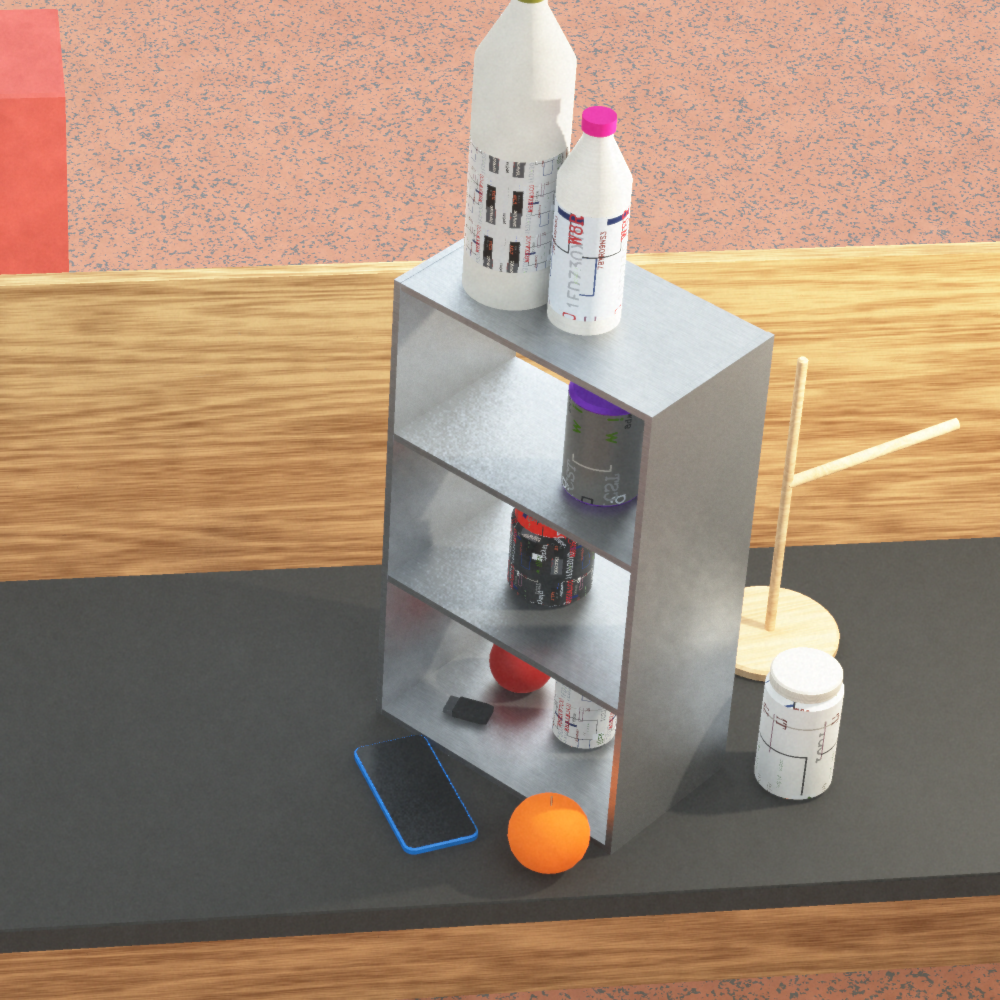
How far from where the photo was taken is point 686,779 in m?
3.58

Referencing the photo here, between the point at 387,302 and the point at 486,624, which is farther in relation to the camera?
the point at 387,302

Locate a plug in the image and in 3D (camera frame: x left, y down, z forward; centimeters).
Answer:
(468,709), at (3.1, 20.4, 365.2)

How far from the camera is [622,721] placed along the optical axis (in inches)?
134.70

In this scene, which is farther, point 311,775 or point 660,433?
point 311,775

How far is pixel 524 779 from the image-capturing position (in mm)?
3588

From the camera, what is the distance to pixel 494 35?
3199mm

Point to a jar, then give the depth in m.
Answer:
(799, 723), 3.531 m

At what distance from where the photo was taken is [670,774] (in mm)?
3546

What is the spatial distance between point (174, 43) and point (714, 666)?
293.5 centimetres

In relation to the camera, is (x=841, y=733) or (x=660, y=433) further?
(x=841, y=733)

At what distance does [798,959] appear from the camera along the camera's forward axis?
178.30 inches

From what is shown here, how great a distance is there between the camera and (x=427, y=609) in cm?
364.4

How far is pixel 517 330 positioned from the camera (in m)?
3.31

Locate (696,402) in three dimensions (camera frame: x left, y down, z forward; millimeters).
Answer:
(-171, -85, 3263)

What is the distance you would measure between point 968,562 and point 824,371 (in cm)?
26.1

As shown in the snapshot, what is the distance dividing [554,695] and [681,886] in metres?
0.24

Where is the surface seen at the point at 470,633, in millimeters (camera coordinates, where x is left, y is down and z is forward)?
(29, 133, 3730)

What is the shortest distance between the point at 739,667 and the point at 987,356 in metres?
0.51
